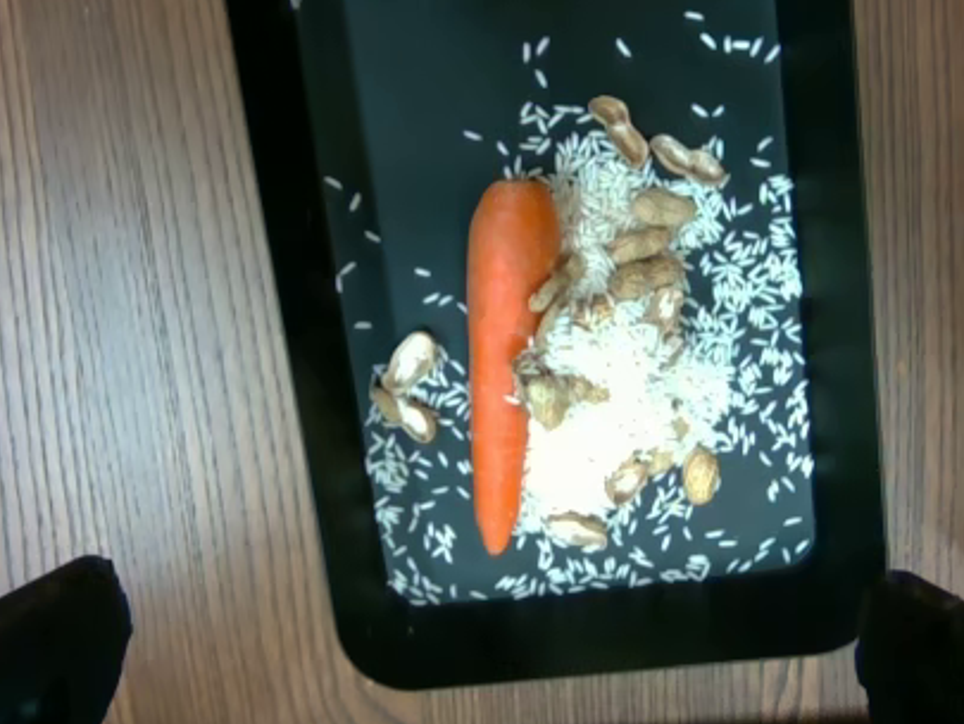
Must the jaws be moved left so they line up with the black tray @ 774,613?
No.
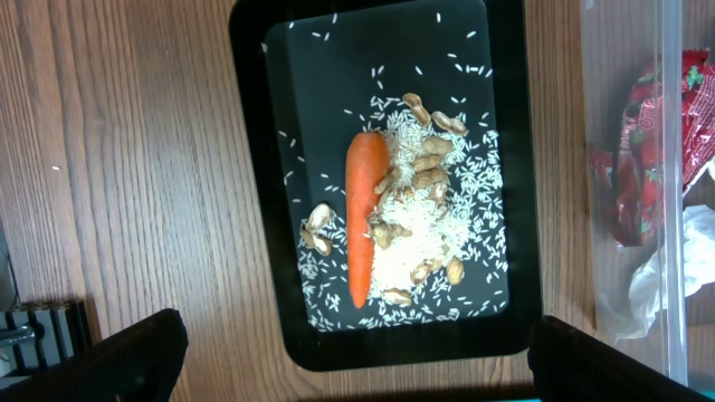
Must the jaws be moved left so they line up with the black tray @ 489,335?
No.
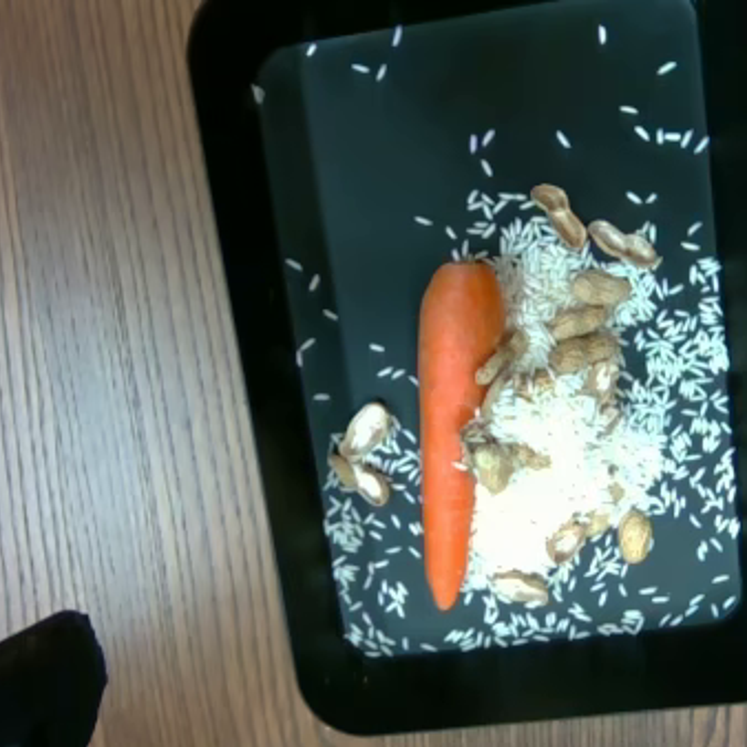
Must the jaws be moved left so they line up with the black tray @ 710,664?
No.
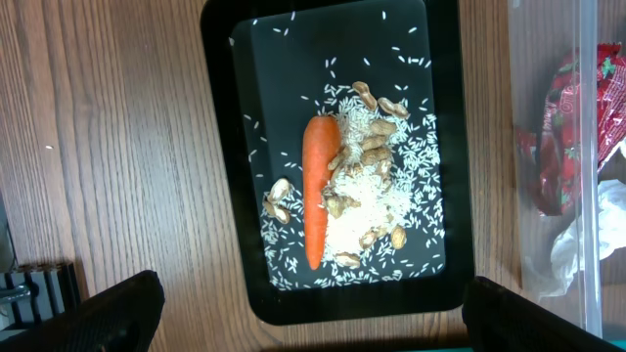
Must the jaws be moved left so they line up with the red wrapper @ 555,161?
No.
